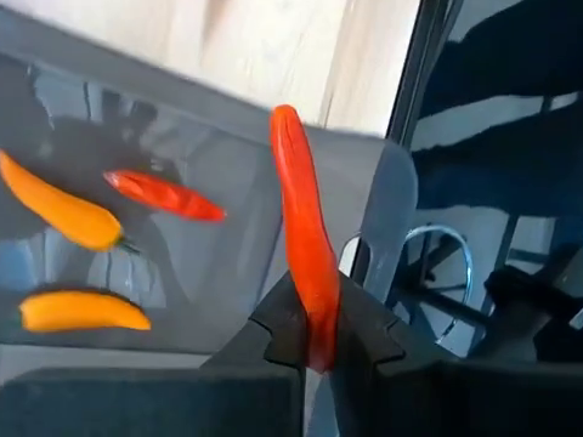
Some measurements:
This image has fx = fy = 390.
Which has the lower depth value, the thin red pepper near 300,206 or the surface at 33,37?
The thin red pepper near 300,206.

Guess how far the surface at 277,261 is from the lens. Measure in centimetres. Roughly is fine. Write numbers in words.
Twenty-three centimetres.

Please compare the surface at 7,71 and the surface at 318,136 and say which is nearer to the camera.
The surface at 7,71.

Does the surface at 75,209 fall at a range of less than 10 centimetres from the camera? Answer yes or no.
No.

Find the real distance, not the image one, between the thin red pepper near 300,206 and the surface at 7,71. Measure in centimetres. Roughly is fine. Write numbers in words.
Fourteen centimetres.

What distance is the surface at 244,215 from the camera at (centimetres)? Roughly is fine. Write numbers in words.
Twenty-one centimetres.

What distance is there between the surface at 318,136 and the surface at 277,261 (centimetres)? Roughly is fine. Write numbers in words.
Eight centimetres.

